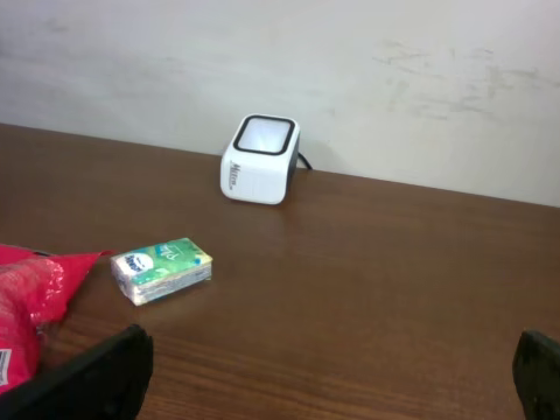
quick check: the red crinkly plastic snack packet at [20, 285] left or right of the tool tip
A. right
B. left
B
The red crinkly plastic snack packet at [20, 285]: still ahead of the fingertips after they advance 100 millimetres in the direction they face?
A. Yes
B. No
A
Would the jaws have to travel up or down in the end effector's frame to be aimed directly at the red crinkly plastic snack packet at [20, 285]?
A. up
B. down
B
